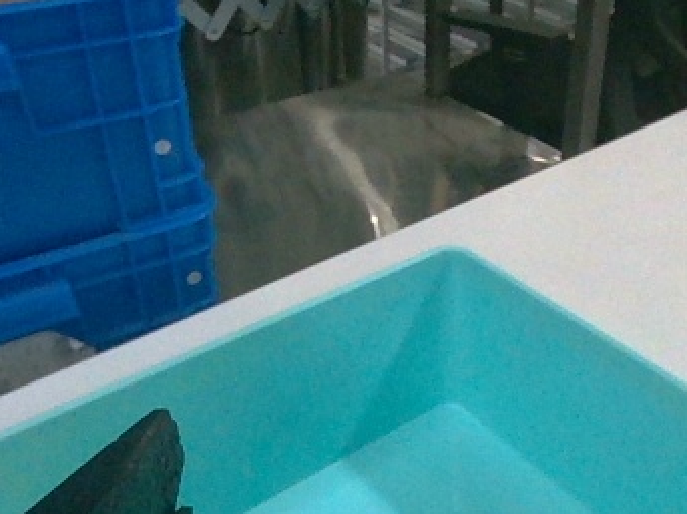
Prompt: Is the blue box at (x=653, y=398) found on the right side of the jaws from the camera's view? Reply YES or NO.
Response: YES

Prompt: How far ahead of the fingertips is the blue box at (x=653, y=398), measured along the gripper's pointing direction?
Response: Roughly 18.2 centimetres ahead of the tips.

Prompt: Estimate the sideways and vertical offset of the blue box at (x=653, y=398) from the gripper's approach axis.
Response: Move the gripper 7.8 centimetres to the right and 16.1 centimetres down.

